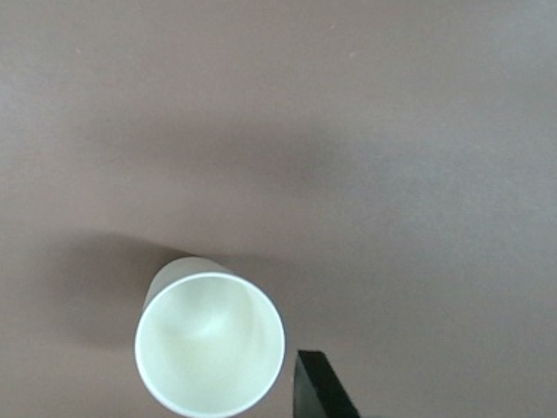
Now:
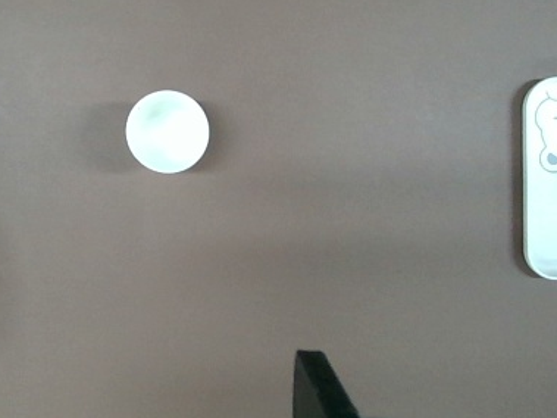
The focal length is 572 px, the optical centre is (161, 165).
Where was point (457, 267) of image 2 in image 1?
out of view
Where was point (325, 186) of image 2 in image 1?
[424, 414]
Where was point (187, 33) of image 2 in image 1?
[256, 140]
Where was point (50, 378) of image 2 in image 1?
out of view
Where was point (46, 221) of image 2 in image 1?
out of view
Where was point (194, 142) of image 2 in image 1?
[253, 364]
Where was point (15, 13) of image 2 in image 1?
out of view
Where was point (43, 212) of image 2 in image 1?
out of view
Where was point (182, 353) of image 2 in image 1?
out of view
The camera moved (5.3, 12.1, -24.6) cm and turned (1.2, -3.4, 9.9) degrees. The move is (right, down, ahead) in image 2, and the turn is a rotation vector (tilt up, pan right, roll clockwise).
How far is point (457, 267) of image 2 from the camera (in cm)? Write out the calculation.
In image 1: out of view, so can't triangulate
Estimated depth: about 62.6 cm
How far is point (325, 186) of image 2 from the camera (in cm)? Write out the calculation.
In image 1: (424, 414)
Lens distortion: small
With the camera's turn undone = (424, 414) rotated by (-1.2, 3.4, -9.9) degrees = (511, 382)
Disparity in y = 382 - 186 = 196 px
Pixels from centre = 382 - 165 = 217 px
Depth = (focal length * move down - pixels from centre * move ahead) / disparity = (572 * 12.1 - 217 * (-24.6)) / 196 = (6921.2 - (-5338.2)) / 196 = 12259.4 / 196 = 62.5 cm
